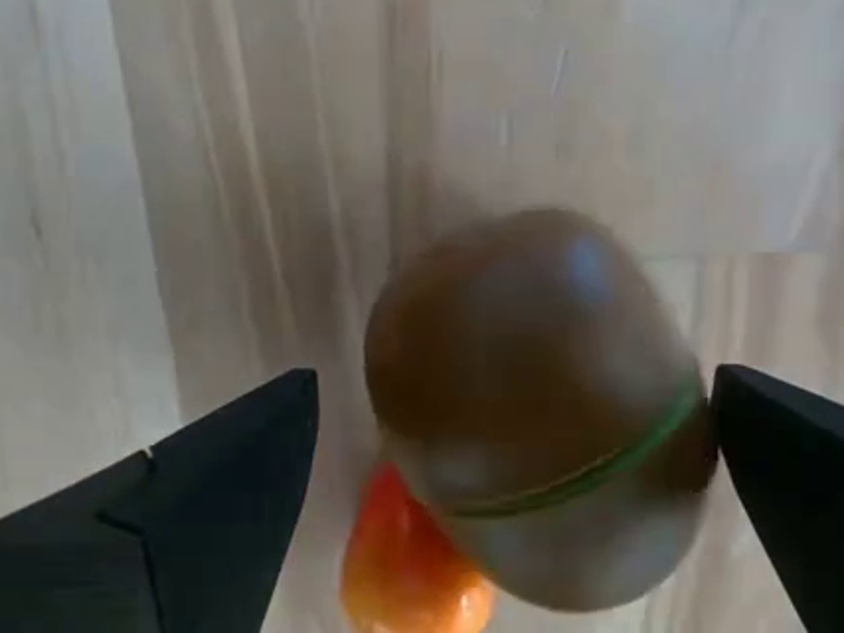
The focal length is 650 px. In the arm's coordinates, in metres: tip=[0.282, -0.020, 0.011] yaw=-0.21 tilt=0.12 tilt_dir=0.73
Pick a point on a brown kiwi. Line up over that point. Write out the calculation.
Brown kiwi: at (558, 442)
Spot straight below the gripper: (529, 390)
Gap right in the picture ≈ 0.001 m
Gap up in the picture ≈ 0.001 m
Picture right, in the arm's axes = (cos(yaw), sin(yaw)) = (cos(-0.21), sin(-0.21)) = (0.978, -0.208)
Picture up, in the arm's axes = (-sin(yaw), cos(yaw)) = (0.208, 0.978)
Move = gap right * picture right + gap up * picture up = 0.001 * (0.978, -0.208) + 0.001 * (0.208, 0.978) = (0.001, 0.001) m
New position = tip + move = (0.282, -0.020) + (0.001, 0.001) = (0.283, -0.019) m
Distance to move = sqrt(0.001^2 + 0.001^2) = 0.001 m
Already lined up (within 0.02 m)? 0.001 < 0.02, so yes
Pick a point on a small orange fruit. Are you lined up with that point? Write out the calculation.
Small orange fruit: at (408, 560)
Spot straight below the gripper: (529, 390)
Gap right in the picture ≈ -0.021 m
Gap up in the picture ≈ -0.032 m
Picture right, in the arm's axes = (cos(yaw), sin(yaw)) = (cos(-0.21), sin(-0.21)) = (0.978, -0.208)
Picture up, in the arm's axes = (-sin(yaw), cos(yaw)) = (0.208, 0.978)
Move = gap right * picture right + gap up * picture up = -0.021 * (0.978, -0.208) + (-0.032) * (0.208, 0.978) = (-0.027, -0.027) m
New position = tip + move = (0.282, -0.020) + (-0.027, -0.027) = (0.255, -0.047) m
Distance to move = sqrt((-0.027)^2 + (-0.027)^2) = 0.038 m
Lined up (within 0.02 m)? 0.038 >= 0.02, so no
